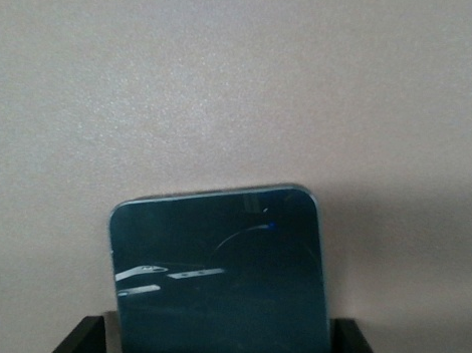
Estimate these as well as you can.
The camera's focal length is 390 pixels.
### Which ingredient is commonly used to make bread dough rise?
Yeast.

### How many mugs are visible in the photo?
There are no mugs visible in the photo.

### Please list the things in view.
A dark, glossy, phone-like object, black gripper fingers and a plain beige surface.

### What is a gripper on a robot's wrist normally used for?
It is normally used for grasping and holding objects.

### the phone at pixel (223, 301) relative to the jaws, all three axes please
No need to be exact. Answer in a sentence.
The phone at pixel (223, 301) is 0 centimetres to the right, 2 centimetres up and 3 centimetres back.

